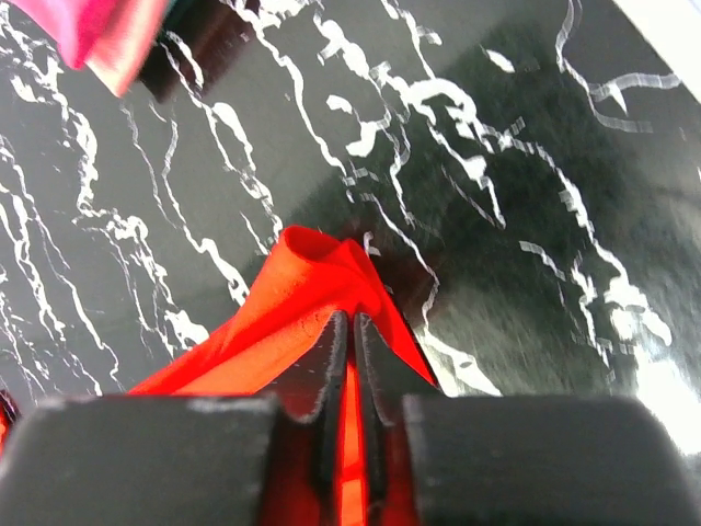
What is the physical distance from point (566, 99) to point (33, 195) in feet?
1.18

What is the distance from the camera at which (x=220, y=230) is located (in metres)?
0.24

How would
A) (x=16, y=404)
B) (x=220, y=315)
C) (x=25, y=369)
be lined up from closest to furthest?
(x=16, y=404)
(x=220, y=315)
(x=25, y=369)

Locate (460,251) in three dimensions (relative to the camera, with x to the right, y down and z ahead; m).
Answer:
(0.044, -0.007, 0.177)

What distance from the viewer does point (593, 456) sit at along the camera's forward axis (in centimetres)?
3.1

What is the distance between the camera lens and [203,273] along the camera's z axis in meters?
0.25

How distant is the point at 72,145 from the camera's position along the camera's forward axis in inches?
11.25

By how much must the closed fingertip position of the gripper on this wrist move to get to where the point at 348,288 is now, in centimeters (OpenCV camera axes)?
(-0.1, -1.1, 2.7)

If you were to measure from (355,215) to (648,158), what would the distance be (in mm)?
113

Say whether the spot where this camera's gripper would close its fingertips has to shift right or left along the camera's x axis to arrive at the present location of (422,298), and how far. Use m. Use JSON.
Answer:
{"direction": "right", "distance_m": 0.031}

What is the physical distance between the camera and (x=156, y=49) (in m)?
0.24

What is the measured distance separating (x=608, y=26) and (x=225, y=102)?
0.17 meters

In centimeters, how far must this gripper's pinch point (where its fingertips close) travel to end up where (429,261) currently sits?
5.3

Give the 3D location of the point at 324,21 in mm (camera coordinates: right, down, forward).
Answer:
(-13, -109, 188)

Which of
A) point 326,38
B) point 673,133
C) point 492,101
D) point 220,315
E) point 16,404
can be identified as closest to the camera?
point 16,404

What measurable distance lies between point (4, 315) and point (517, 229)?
424 millimetres

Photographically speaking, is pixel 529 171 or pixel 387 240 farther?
pixel 387 240

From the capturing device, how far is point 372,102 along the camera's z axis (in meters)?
0.18

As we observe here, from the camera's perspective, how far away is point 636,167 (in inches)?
5.71

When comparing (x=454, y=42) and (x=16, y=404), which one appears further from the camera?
(x=454, y=42)

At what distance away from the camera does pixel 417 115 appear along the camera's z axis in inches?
6.94

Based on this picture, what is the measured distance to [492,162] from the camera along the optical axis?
166mm

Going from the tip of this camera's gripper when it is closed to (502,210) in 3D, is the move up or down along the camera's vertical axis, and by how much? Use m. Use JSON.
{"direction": "up", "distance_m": 0.042}

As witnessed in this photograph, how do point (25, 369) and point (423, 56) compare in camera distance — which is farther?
point (25, 369)

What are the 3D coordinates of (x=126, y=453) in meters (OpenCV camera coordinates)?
(-0.017, 0.014, 0.032)

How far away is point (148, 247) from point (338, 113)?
0.505ft
